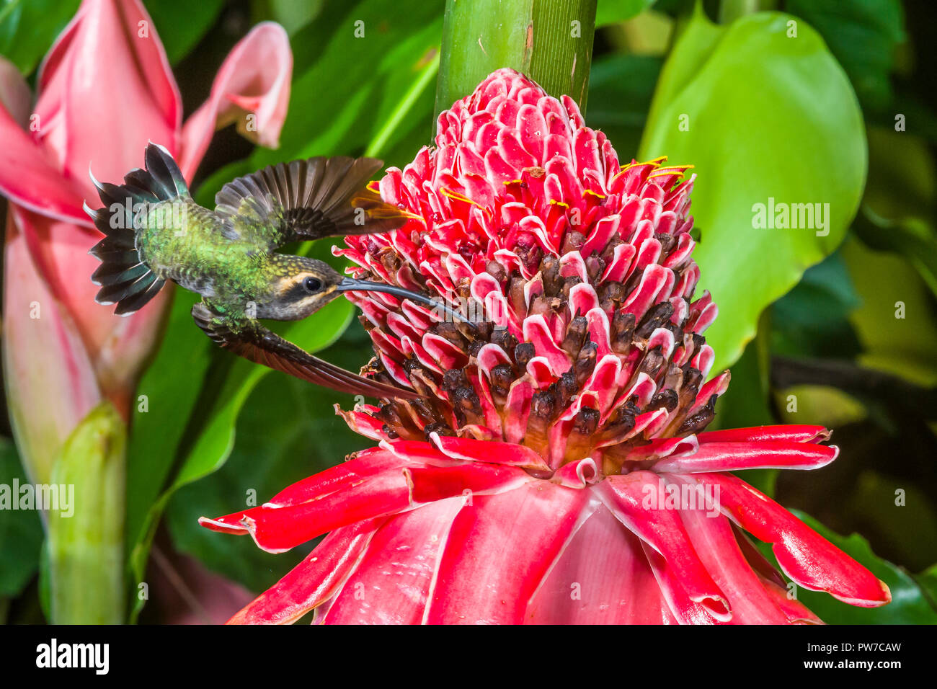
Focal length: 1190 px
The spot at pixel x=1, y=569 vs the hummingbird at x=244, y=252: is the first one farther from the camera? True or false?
true
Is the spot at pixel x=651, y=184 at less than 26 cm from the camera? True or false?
false
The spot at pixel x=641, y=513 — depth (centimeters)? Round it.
30 cm
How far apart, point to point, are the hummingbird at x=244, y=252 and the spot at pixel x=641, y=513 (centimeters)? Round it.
14 cm
